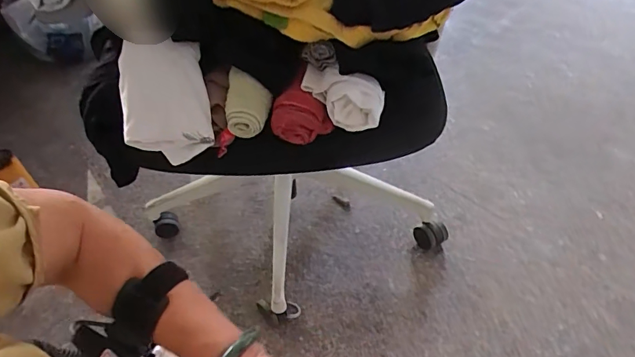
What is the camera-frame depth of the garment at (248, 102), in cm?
60.9
